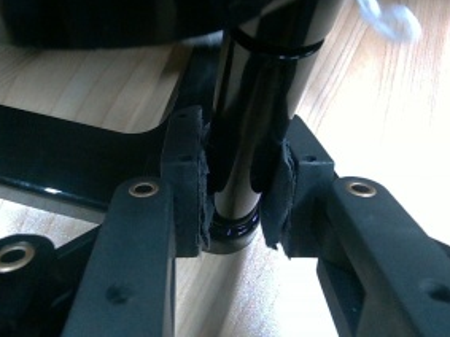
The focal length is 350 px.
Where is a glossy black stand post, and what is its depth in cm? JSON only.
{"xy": [272, 46], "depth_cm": 5.8}
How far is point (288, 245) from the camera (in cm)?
8.2
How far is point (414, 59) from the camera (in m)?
0.17
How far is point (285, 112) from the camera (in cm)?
7.1
